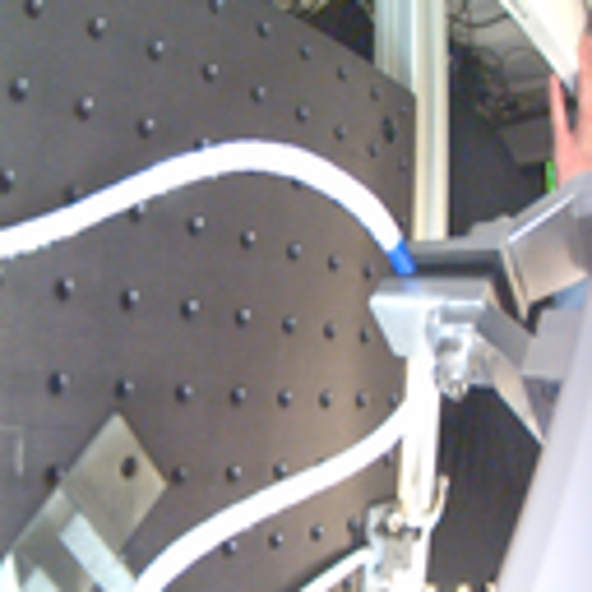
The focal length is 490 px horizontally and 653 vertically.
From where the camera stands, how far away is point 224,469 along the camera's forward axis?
7.87 inches

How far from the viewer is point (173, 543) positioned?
0.604ft

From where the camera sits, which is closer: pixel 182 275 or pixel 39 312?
pixel 39 312

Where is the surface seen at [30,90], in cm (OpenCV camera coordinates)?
(-9.3, -5.5, 15.1)

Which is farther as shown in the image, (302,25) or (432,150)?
(432,150)

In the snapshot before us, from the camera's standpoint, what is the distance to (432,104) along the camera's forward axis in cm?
30.9

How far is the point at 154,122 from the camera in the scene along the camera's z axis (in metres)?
0.18

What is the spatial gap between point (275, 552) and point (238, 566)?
0.81 inches

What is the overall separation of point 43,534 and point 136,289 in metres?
0.08

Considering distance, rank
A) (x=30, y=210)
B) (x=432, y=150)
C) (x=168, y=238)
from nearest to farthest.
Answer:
(x=30, y=210), (x=168, y=238), (x=432, y=150)

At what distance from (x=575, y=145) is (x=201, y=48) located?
45.6 centimetres

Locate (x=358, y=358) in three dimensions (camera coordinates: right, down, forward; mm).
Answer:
(35, 25, 250)

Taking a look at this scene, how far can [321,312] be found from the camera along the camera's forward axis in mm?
234

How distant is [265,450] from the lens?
21.4 cm

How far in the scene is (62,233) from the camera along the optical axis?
0.514 feet

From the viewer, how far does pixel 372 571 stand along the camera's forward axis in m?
0.25

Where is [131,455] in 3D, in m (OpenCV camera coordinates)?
(-0.060, 0.045, 0.172)

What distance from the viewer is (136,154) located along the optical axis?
177 millimetres

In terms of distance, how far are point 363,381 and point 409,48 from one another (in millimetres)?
172

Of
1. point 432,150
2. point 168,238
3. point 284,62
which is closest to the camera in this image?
point 168,238

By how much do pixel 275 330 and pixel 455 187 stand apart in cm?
47.5

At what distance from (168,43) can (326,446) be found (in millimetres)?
158

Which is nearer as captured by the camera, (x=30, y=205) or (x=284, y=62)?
(x=30, y=205)
